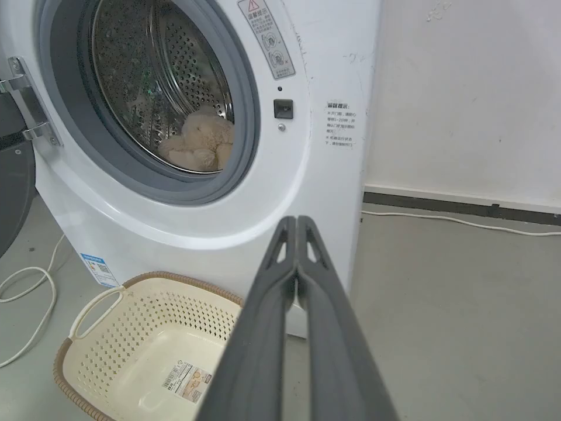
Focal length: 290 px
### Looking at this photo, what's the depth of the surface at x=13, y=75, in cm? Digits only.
42.2

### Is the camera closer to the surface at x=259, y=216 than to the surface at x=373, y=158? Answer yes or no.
Yes.

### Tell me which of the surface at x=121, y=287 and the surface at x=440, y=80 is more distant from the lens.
surface at x=440, y=80

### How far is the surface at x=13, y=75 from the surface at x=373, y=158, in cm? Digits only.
82.2

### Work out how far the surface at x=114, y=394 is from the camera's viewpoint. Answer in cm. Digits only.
53.3

